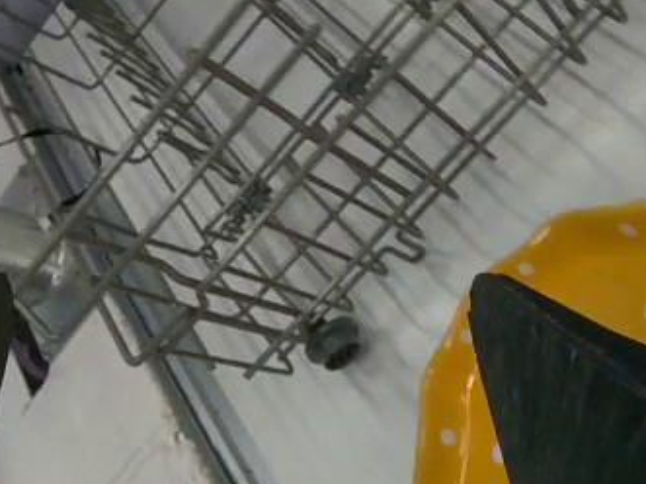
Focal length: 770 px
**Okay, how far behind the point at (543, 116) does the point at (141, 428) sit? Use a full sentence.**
Along the depth axis, the point at (141, 428) lies beyond the point at (543, 116) by 11.5 cm.

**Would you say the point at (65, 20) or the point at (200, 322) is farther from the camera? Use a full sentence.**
For the point at (65, 20) versus the point at (200, 322), the deeper object is the point at (65, 20).

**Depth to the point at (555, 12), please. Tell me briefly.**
The scene depth at the point at (555, 12) is 42.7 cm.

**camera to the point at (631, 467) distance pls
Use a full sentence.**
Along the camera's viewing axis, the point at (631, 467) is 9.3 cm out.

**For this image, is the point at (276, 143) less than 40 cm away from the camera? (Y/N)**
N.

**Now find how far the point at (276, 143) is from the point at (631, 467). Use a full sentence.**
The segment joining the point at (631, 467) and the point at (276, 143) has a length of 48.0 cm.

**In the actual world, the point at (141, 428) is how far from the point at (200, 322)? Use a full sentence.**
The point at (200, 322) lies at a distance from the point at (141, 428) of about 8.9 cm.

